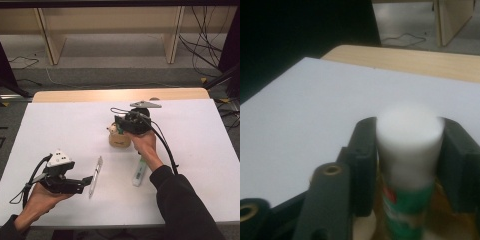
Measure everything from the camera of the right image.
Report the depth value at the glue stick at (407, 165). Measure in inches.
3.2 in, roughly.

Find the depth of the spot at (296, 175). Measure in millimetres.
Depth: 253 mm.

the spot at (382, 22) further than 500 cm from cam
no

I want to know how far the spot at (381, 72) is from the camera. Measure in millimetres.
That's 351 mm.

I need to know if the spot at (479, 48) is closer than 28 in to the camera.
no

